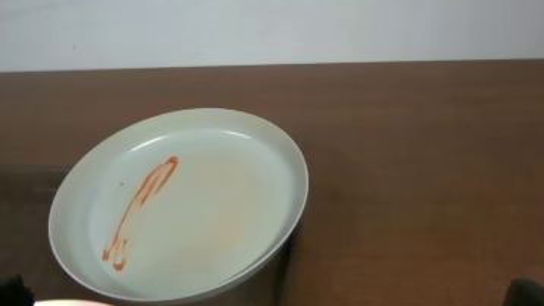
<question>Report the depth value at the spot at (x=374, y=110). (in centimetres)</question>
<answer>50.2cm</answer>
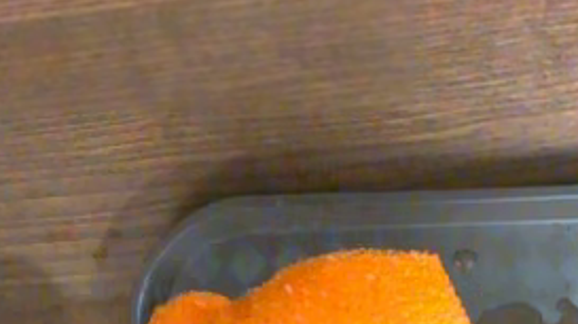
<question>Report the depth value at the spot at (x=549, y=113). (in centimetres)</question>
<answer>28.1cm</answer>
